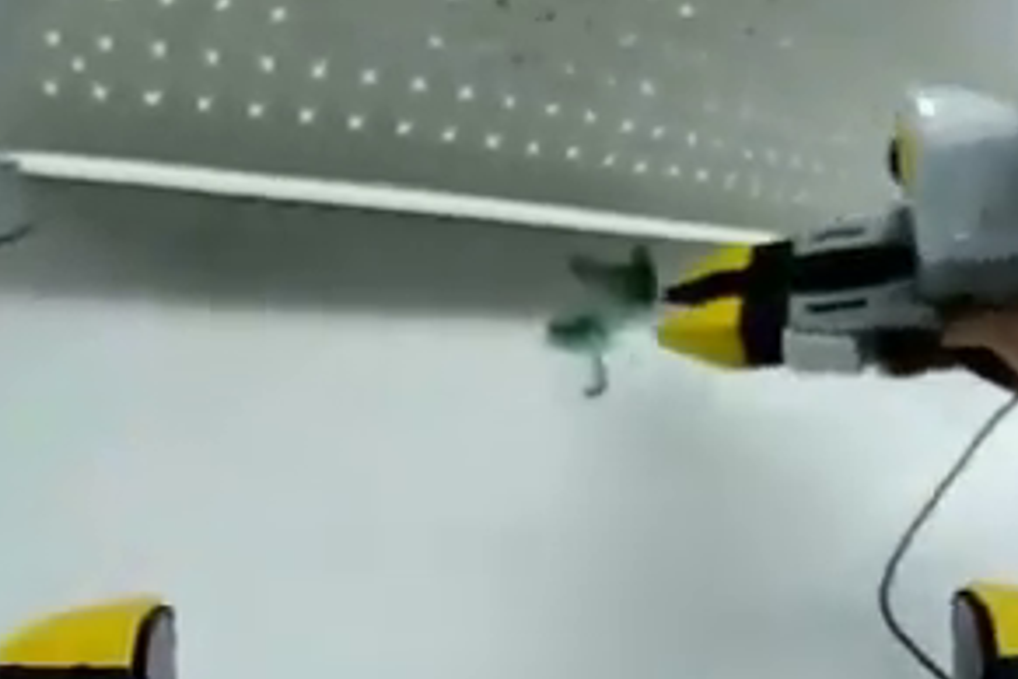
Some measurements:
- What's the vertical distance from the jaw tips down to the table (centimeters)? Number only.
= 13
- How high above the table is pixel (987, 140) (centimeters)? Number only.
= 20
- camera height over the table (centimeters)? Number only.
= 24
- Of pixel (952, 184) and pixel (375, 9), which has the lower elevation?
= pixel (375, 9)
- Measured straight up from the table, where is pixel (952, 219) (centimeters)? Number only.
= 17
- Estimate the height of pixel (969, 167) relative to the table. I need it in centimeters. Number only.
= 19
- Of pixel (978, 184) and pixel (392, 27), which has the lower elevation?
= pixel (392, 27)
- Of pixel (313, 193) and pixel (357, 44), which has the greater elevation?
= pixel (357, 44)
